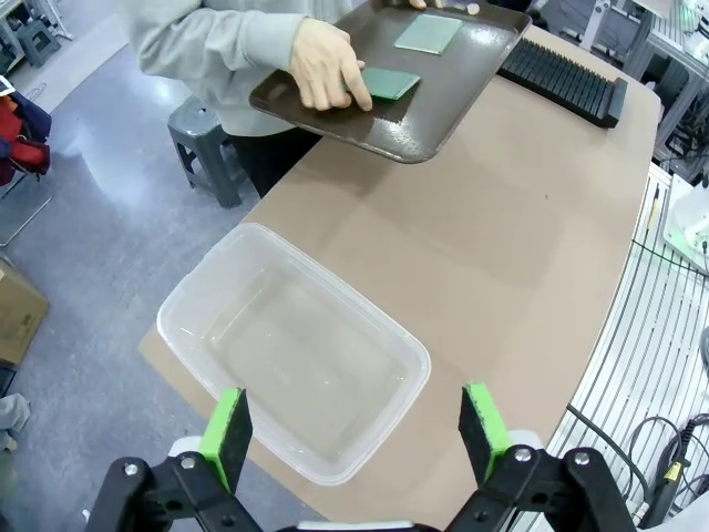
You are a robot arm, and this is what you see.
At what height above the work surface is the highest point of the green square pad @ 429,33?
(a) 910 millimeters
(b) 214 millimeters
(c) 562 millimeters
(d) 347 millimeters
(b)
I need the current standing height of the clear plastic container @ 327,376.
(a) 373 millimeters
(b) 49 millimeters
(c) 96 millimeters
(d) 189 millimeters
(c)
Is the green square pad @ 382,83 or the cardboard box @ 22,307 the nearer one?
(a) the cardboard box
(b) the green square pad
(b)
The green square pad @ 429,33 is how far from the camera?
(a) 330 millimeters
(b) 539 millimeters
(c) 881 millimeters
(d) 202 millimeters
(b)
